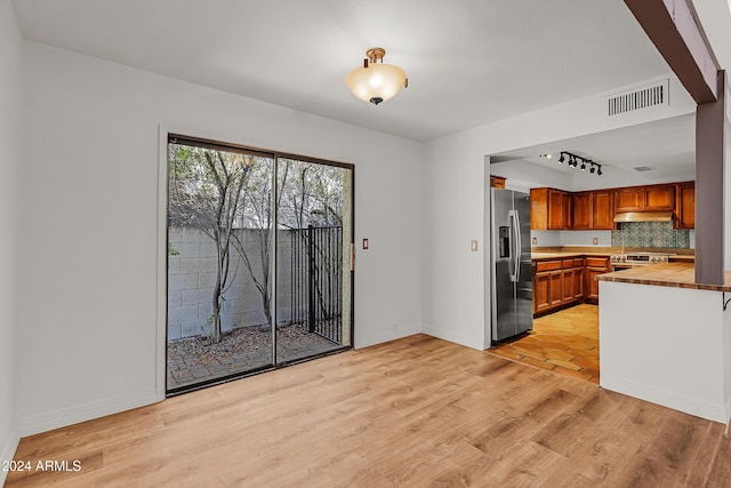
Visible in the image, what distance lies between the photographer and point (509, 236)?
4422mm

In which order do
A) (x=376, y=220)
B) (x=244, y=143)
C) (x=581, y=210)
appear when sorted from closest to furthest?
(x=244, y=143), (x=376, y=220), (x=581, y=210)

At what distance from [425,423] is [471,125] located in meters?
3.15

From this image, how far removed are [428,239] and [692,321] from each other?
2693 millimetres

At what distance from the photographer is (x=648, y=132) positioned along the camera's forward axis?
11.7ft

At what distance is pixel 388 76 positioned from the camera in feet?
7.48

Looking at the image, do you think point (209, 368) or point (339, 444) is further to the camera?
point (209, 368)

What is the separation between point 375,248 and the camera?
4277 millimetres

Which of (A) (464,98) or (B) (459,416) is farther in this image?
(A) (464,98)

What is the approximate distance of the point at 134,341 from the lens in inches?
106

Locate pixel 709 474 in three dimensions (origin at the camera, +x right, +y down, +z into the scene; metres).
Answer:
(1.87, 1.25, 1.92)

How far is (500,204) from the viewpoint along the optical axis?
4.31 meters

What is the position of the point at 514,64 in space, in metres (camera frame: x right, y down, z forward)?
(1.11, -1.33, 2.63)

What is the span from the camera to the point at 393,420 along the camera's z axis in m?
2.51

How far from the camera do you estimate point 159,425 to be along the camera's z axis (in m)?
2.44

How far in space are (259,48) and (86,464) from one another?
2.76 m

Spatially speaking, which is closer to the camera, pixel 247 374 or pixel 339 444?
pixel 339 444

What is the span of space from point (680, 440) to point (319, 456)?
2.28m

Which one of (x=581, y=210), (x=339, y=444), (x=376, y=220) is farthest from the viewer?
(x=581, y=210)

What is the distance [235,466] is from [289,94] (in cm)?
285

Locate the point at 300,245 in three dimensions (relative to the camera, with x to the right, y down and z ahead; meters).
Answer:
(-0.69, 0.01, 3.80)

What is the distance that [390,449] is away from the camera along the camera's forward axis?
216cm

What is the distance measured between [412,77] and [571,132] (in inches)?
65.2
